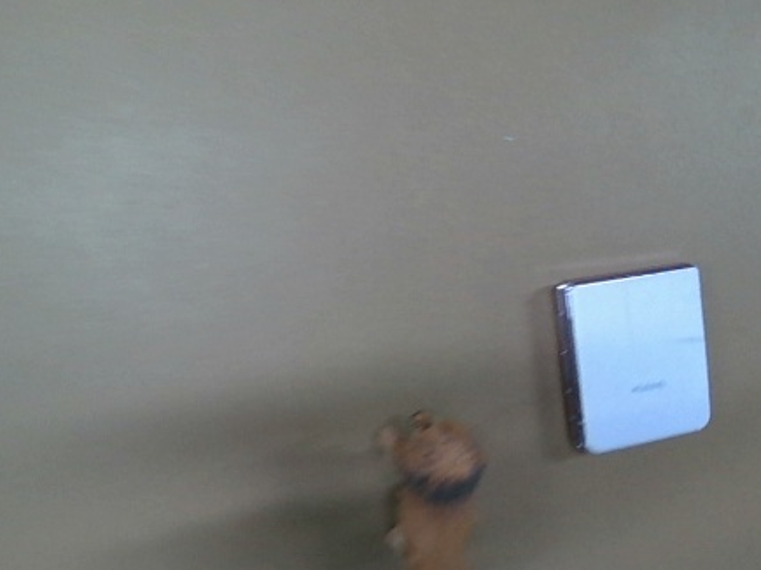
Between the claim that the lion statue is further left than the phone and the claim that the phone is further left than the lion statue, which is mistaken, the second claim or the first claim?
the second claim
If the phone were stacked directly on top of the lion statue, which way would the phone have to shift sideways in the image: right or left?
left
